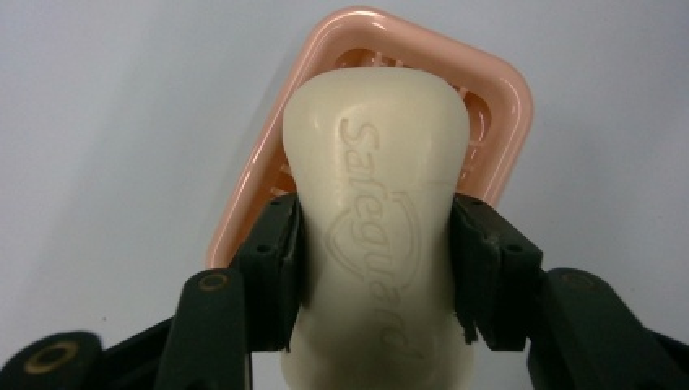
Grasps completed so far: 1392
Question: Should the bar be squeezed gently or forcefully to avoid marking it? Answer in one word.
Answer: Gently

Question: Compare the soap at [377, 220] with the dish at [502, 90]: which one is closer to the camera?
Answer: soap

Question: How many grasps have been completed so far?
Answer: So far, 1392 grasps have been completed.

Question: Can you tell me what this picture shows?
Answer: A black gripper is holding a cream-colored bar of soap over a pink soap dish on a pale surface.

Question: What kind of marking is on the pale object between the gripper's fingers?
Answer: Embossed brand lettering

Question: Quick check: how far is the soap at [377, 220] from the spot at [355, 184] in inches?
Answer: 0.4

